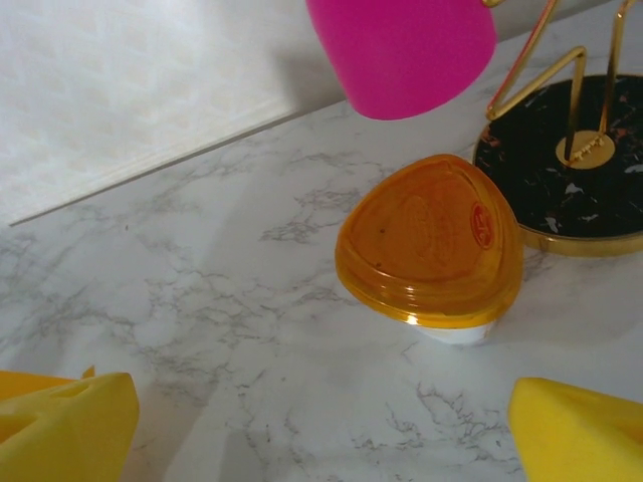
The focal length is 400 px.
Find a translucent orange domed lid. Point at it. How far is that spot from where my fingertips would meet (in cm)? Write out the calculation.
Where the fingertips would meet: at (323, 396), depth ≈ 9.3 cm
Translucent orange domed lid: at (429, 248), depth ≈ 20.2 cm
Forward = object depth - fingertip depth = 20.2 - 9.3 = 10.9 cm
Right of the fingertips ≈ 5.5 cm
Down from the fingertips ≈ -3.4 cm
Distance = √(forward² + right² + down²) = √(10.9² + 5.5² + (-3.4)²) = 12.7 cm
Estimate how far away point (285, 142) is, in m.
0.470
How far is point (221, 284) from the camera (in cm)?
39.7
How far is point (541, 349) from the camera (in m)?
0.249
